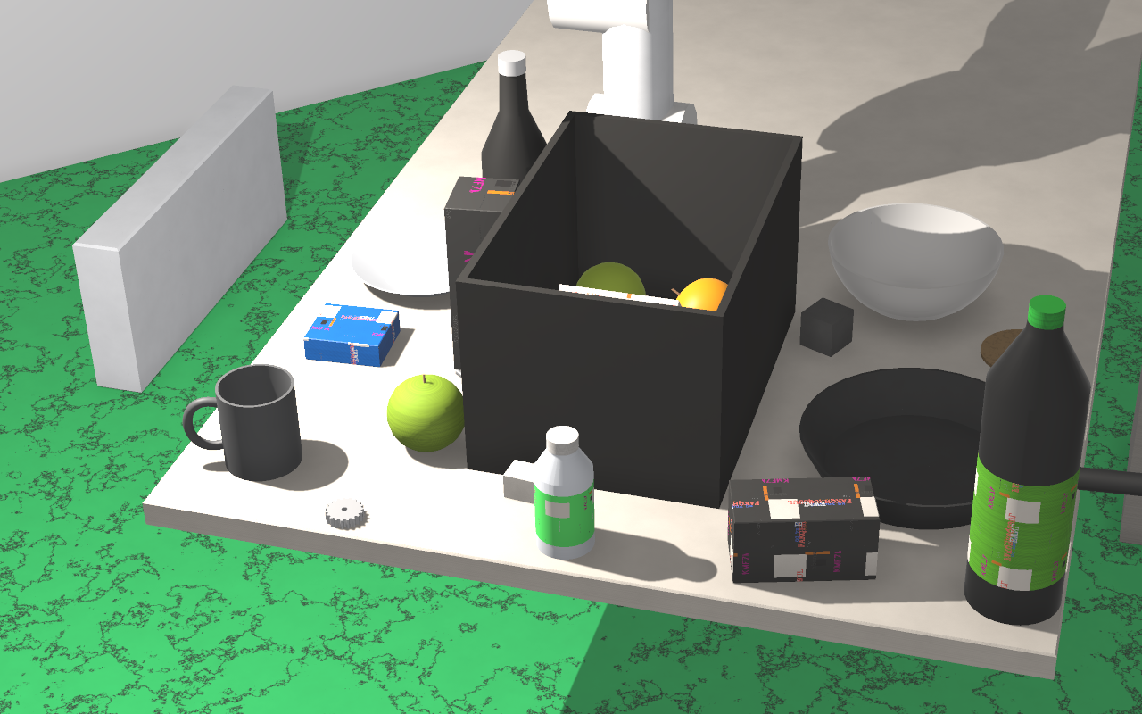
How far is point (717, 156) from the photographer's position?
2.201 m

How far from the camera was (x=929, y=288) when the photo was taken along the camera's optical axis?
2.181m

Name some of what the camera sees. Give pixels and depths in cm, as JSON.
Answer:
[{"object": "bottle", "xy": [564, 496], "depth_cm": 188.1}, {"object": "block", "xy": [519, 482], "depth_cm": 198.7}]

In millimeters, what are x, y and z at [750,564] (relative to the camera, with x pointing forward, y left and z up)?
(1873, -166, -191)

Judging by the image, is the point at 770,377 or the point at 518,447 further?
the point at 770,377

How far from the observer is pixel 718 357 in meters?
1.888

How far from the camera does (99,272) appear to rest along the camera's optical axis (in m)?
3.453

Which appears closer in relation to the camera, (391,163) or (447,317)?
(447,317)

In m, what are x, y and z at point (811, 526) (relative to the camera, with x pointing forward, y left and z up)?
(1.850, -0.219, -0.154)

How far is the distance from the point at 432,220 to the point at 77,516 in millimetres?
1133

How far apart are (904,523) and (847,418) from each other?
0.577ft

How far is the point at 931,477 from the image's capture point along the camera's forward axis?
2.011 metres

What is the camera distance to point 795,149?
7.029ft

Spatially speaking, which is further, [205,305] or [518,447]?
[205,305]

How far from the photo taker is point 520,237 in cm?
208.9

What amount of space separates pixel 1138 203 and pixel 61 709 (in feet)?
7.721

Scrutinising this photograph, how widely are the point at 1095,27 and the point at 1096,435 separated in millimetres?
780

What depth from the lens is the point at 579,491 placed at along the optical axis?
188.3cm
